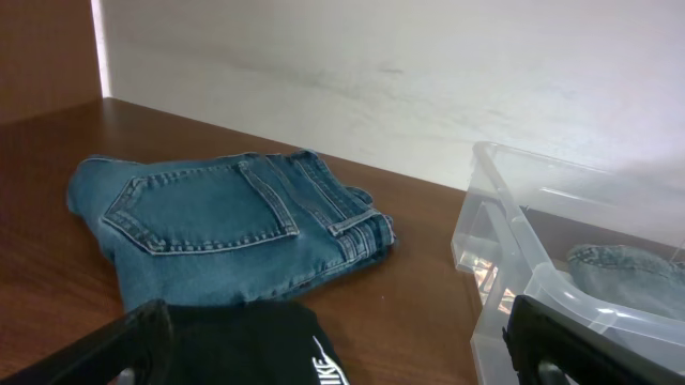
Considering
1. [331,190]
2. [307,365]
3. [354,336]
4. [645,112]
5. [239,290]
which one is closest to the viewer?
[307,365]

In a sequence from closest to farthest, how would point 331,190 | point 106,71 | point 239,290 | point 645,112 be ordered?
point 239,290 < point 331,190 < point 645,112 < point 106,71

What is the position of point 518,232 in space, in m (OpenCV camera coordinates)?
(0.128, 0.029, 0.254)

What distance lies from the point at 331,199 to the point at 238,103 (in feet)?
1.09

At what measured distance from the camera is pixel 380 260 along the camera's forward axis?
405mm

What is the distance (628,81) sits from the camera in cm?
50.2

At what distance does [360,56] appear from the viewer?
55.7 centimetres

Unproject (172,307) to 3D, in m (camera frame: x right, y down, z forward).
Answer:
(-0.125, 0.083, 0.251)

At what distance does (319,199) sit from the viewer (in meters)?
0.40

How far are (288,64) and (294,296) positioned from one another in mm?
417

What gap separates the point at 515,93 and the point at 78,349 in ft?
1.96

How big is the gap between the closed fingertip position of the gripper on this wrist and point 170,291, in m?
0.21

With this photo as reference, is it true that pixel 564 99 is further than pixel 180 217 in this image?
Yes

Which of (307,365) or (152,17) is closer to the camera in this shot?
(307,365)

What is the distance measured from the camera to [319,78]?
58.5 cm

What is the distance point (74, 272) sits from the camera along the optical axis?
30.7cm

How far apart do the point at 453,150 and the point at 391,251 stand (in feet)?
0.85

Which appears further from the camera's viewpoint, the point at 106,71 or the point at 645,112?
the point at 106,71

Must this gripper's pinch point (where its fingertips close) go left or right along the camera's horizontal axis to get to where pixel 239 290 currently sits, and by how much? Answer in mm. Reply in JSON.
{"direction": "left", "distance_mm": 82}

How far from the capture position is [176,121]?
0.64 m

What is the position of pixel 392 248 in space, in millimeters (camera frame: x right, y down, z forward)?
(59, 68, 429)

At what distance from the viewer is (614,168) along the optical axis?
0.56m

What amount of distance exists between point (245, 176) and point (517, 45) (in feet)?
1.43

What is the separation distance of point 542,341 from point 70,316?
33.0 cm

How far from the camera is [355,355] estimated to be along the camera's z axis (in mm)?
288

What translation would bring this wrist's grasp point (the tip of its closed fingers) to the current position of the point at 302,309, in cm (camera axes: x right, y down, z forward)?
(-3.3, 6.0, 18.7)

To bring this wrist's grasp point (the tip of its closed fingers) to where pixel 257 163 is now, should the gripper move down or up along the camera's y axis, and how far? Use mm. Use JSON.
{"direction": "up", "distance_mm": 72}
